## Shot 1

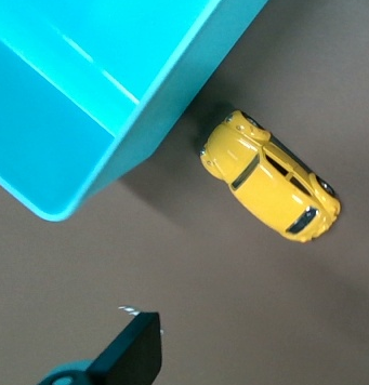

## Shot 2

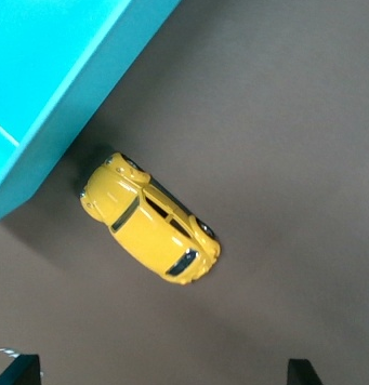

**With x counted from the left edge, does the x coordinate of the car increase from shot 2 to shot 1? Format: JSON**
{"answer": "yes"}

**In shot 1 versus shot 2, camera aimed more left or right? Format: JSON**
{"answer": "left"}

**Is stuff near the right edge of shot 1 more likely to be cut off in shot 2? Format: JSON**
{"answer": "no"}

